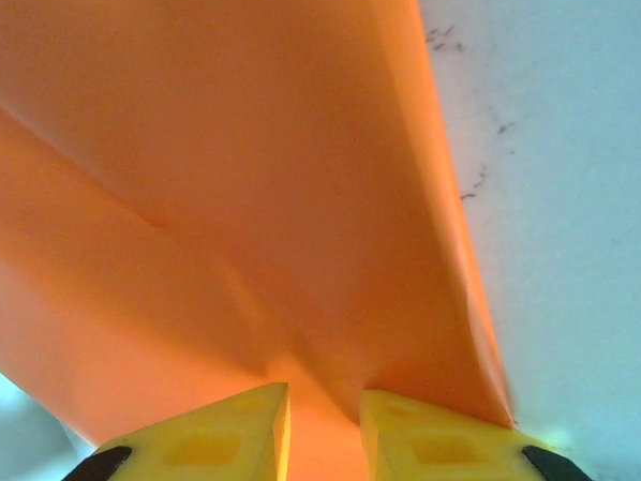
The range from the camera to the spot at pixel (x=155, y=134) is 0.084 m.
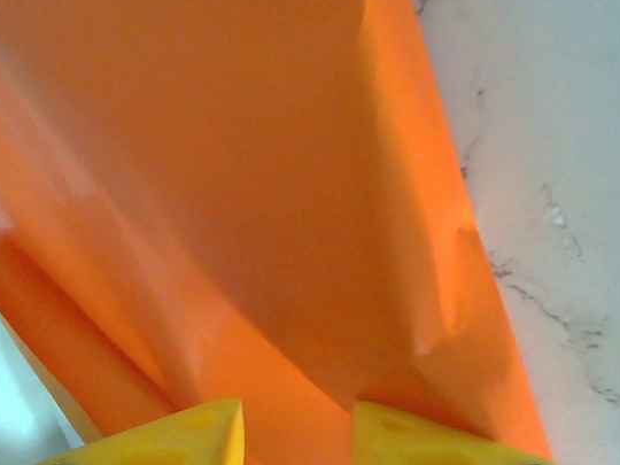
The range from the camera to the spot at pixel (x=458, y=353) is 0.081 m.
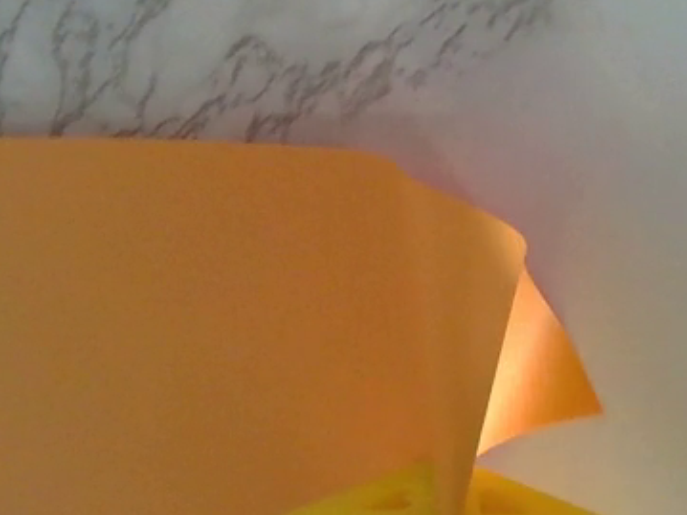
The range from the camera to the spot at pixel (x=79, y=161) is 0.118 m.
